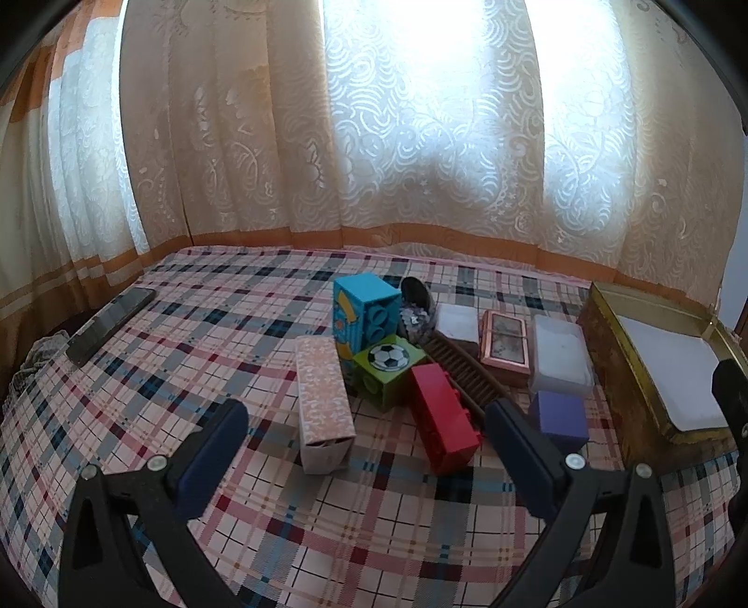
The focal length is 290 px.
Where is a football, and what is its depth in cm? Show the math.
Pixel: (385, 358)
Endpoints: (368, 357), (408, 357)
Span in the image = 408 - 368 = 40 px
Real span ≈ 2.7 cm
Distance = focal length · real span / span in the image = 290 · 2.7 / 40 = 19.6 cm
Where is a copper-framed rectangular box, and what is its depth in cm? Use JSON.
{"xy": [505, 351], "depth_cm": 20.5}
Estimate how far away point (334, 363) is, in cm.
16.8
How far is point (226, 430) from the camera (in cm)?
8.3
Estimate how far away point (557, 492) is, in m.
0.053
